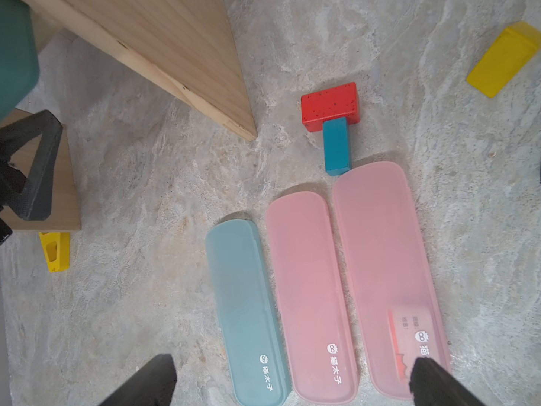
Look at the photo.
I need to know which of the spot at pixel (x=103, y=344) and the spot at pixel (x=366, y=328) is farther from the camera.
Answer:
the spot at pixel (x=103, y=344)
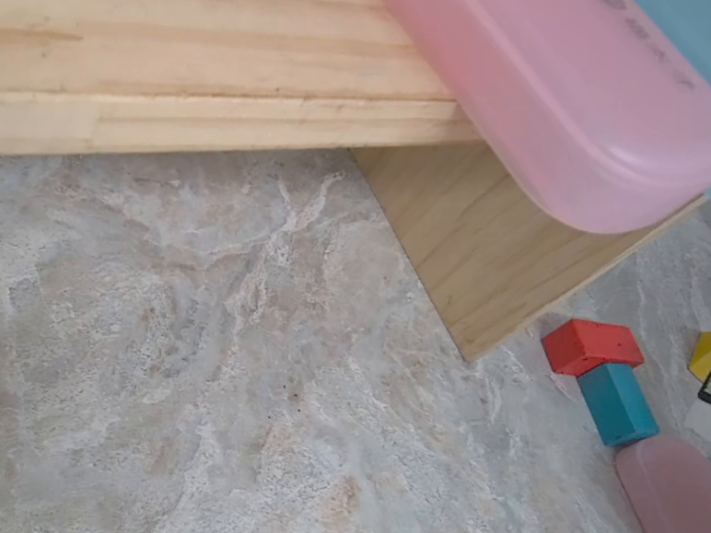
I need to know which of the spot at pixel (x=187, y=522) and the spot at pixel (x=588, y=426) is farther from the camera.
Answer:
the spot at pixel (x=588, y=426)
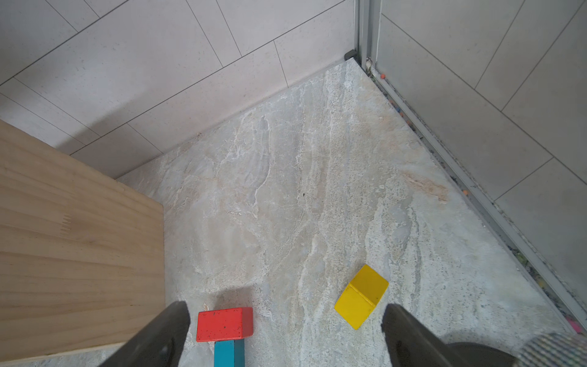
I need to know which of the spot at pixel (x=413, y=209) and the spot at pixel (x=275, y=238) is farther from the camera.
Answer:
the spot at pixel (x=275, y=238)
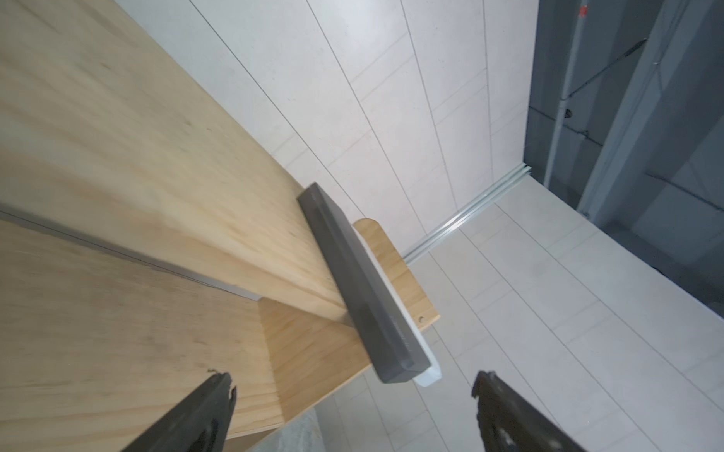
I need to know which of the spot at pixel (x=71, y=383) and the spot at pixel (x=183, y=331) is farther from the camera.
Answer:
the spot at pixel (x=183, y=331)
